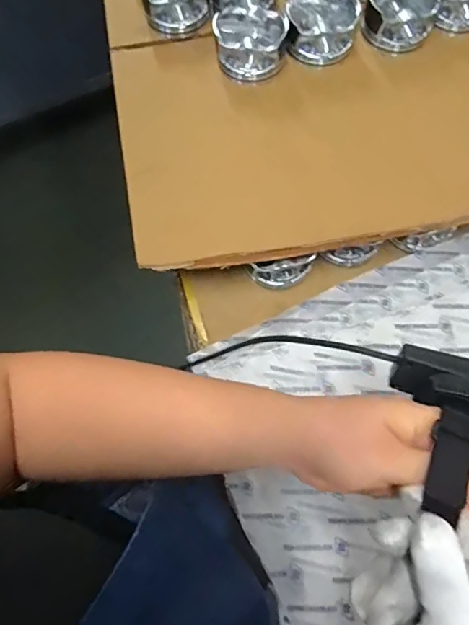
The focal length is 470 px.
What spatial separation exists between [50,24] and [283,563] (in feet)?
4.304

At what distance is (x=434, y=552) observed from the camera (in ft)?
0.793

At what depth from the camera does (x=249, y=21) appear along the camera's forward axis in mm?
514

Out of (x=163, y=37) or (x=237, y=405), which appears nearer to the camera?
(x=237, y=405)

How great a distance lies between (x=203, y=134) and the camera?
54.0 cm

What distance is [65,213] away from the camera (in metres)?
1.383

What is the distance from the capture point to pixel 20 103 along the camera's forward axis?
4.423 feet

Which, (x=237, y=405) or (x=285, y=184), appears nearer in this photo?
(x=237, y=405)

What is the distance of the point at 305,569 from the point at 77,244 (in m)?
1.170

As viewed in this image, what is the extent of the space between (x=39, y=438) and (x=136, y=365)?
71 millimetres

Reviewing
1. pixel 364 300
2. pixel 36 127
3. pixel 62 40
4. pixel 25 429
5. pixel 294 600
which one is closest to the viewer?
pixel 25 429

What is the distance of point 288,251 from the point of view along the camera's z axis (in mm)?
476

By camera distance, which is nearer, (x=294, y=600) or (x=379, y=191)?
(x=294, y=600)

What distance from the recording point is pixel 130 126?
518 mm

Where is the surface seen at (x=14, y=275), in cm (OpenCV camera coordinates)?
(-63.3, -11.2, 138.8)

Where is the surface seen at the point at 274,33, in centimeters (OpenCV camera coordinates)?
(4.6, -32.5, 52.1)

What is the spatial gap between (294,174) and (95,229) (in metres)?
0.950

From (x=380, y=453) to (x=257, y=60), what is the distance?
1.426 feet

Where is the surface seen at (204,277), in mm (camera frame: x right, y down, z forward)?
(-34, -41, 539)

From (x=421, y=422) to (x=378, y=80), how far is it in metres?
0.447

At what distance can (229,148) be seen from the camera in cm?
55.3

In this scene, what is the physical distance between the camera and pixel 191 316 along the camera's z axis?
524 millimetres

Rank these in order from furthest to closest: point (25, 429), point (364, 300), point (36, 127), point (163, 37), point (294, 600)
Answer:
point (36, 127), point (163, 37), point (364, 300), point (294, 600), point (25, 429)
